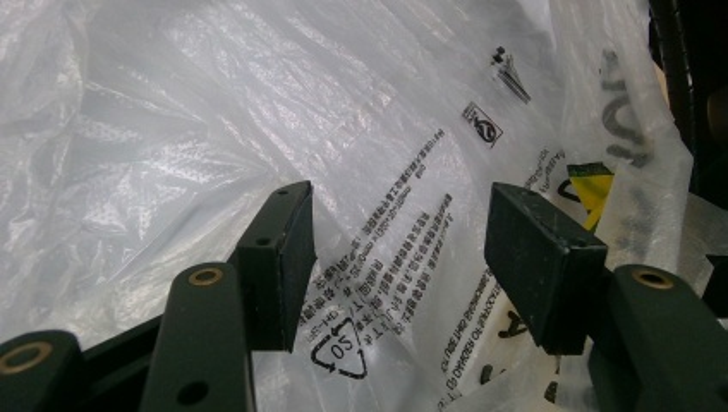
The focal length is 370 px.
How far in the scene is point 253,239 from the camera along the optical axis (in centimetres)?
7.1

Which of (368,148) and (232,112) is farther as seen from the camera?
(368,148)

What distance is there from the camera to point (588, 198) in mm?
176

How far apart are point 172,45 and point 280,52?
0.119ft

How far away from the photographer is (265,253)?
0.068 metres

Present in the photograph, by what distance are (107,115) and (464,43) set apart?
16.0cm

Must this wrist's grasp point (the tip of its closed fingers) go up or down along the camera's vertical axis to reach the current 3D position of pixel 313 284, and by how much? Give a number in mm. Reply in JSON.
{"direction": "down", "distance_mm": 21}

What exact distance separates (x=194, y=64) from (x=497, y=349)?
0.146 meters

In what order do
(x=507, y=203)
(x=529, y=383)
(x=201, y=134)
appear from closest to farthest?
(x=507, y=203)
(x=201, y=134)
(x=529, y=383)

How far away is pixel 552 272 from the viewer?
0.074m

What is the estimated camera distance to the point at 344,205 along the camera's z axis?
130 millimetres

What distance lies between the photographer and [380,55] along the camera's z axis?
0.160m

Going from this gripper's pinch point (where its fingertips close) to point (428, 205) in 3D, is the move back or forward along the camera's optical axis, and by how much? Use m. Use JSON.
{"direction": "forward", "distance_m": 0.035}

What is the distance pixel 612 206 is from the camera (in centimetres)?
16.1

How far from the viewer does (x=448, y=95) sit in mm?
172

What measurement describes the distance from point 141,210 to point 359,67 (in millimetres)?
98

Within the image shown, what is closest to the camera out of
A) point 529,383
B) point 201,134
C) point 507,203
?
point 507,203

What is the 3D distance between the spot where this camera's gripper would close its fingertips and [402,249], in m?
0.027

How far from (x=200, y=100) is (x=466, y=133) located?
111 mm

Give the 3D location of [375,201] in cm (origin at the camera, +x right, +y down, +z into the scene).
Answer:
(0.4, -0.2, 13.6)

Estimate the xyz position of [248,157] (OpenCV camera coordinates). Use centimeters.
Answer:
(-3.7, -1.6, 11.9)

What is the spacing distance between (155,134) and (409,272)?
92mm

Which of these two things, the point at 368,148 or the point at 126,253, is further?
the point at 368,148

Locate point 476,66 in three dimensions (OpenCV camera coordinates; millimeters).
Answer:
(57, -71, 188)

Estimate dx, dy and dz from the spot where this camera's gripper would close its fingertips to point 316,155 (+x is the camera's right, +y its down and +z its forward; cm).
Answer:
(-2.7, -2.0, 2.0)

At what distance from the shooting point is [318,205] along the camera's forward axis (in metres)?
0.126
